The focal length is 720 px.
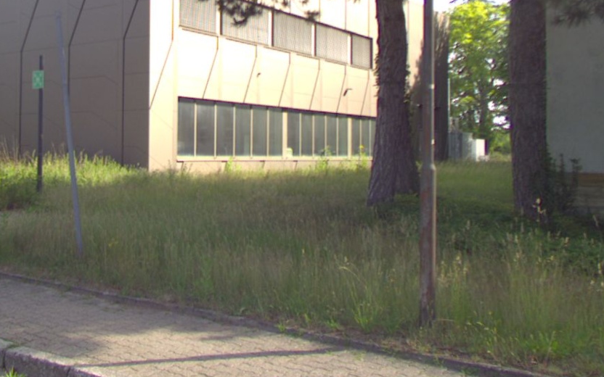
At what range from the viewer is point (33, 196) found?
642 inches

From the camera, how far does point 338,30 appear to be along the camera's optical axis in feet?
117

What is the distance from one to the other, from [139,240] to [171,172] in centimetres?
1461

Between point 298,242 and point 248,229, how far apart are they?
3.11 ft

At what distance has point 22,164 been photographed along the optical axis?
21781 mm

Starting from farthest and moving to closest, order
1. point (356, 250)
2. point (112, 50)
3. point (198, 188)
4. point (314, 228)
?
point (112, 50)
point (198, 188)
point (314, 228)
point (356, 250)

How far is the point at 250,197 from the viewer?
18.2m

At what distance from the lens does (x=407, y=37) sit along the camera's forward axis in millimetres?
14026

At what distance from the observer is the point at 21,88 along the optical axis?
26.5 m

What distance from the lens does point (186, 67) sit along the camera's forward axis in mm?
25042

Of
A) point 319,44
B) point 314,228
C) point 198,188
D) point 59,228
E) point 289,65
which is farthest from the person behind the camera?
point 319,44

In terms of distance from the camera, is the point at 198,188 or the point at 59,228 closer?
the point at 59,228

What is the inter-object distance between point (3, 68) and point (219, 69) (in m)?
8.83

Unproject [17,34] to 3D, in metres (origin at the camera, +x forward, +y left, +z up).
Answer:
(26.61, 11.08, 5.84)

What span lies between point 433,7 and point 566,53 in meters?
13.1

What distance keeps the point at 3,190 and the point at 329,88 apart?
2059 cm

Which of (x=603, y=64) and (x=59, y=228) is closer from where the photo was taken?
(x=59, y=228)

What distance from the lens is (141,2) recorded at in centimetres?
2341

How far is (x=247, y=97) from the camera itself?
28.8m

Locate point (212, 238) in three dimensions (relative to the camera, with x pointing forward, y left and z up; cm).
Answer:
(879, 108, -60)

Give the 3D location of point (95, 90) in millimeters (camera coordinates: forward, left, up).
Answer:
(24533, 7192, 3308)

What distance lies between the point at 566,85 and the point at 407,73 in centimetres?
517

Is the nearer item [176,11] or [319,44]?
[176,11]
